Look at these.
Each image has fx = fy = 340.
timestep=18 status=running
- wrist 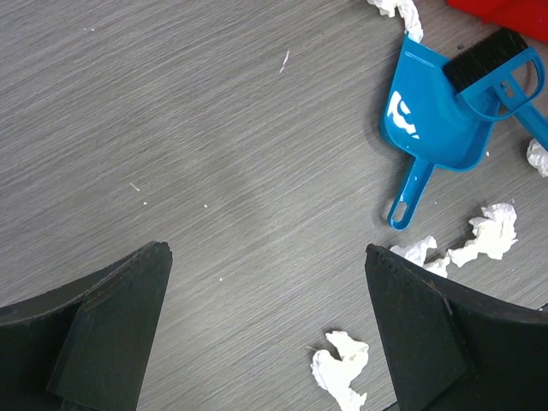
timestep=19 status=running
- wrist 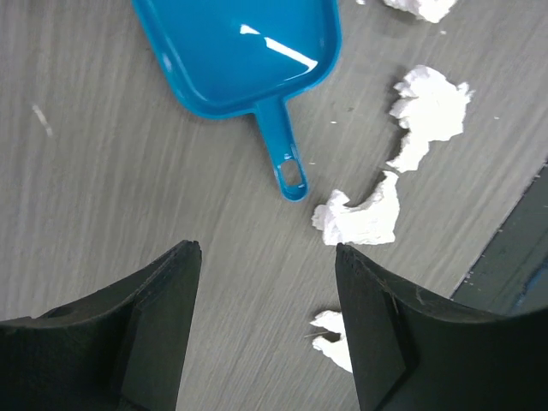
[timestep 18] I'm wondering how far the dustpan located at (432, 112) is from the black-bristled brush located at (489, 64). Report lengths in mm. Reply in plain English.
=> The black-bristled brush located at (489, 64) and the dustpan located at (432, 112) sit about 77 millimeters from each other.
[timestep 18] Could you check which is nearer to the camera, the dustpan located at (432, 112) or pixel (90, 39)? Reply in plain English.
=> Out of the dustpan located at (432, 112) and pixel (90, 39), closest to the camera is pixel (90, 39).
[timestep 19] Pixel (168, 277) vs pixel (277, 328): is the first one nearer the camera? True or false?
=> True.
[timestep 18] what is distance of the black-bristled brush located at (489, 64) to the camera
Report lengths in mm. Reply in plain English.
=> The distance between the lens and the black-bristled brush located at (489, 64) is 345 millimeters.
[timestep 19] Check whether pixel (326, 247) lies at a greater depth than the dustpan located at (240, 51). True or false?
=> True.
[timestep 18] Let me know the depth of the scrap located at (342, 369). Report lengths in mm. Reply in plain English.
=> From the lens, the scrap located at (342, 369) is about 332 millimeters away.
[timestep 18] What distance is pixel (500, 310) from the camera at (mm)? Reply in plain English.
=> The camera's distance to pixel (500, 310) comes out to 73 millimeters.
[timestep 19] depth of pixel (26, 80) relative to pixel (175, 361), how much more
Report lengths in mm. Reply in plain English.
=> From the camera, pixel (26, 80) is more distant than pixel (175, 361) by 123 millimeters.
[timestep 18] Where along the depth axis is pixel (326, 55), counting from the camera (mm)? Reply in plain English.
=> The camera depth at pixel (326, 55) is 330 millimeters.
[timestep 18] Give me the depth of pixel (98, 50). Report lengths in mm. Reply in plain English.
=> Relative to the camera, pixel (98, 50) sits at a depth of 298 millimeters.
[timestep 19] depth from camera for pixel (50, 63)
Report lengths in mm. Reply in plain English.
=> The camera's distance to pixel (50, 63) comes out to 230 millimeters.
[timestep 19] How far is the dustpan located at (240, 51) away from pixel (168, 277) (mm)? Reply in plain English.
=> The actual distance between the dustpan located at (240, 51) and pixel (168, 277) is close to 180 millimeters.
